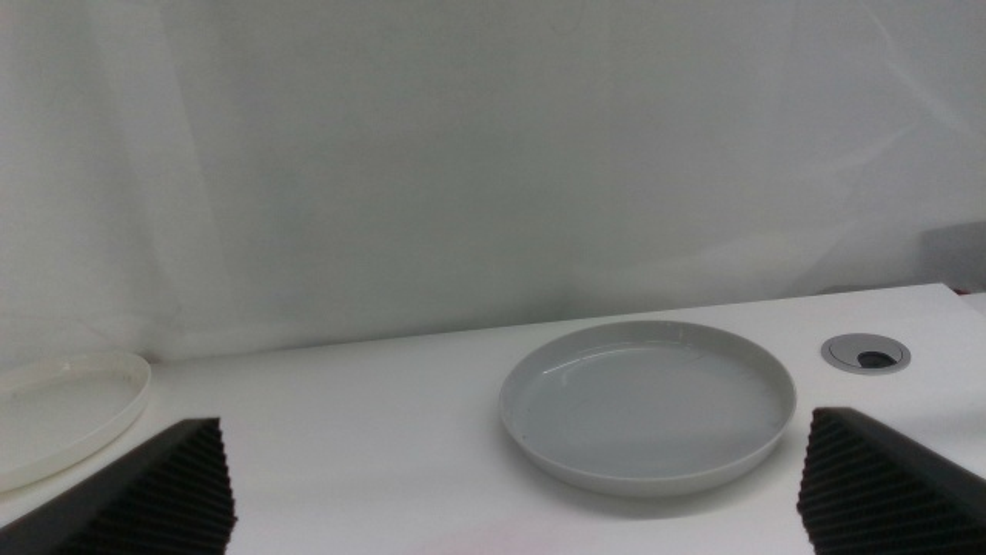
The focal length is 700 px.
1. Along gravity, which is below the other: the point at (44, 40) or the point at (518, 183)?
It's the point at (518, 183).
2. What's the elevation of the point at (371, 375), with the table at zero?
It's 0.0 centimeters up.
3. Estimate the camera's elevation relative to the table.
It's 26.7 centimeters up.
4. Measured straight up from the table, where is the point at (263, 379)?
It's 0.0 centimeters up.
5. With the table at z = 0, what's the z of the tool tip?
The tips are 19.4 centimeters up.
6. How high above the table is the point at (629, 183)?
Its height is 11.1 centimeters.
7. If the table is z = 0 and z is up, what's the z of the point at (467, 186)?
It's 12.7 centimeters up.
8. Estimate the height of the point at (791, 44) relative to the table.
Its height is 20.2 centimeters.
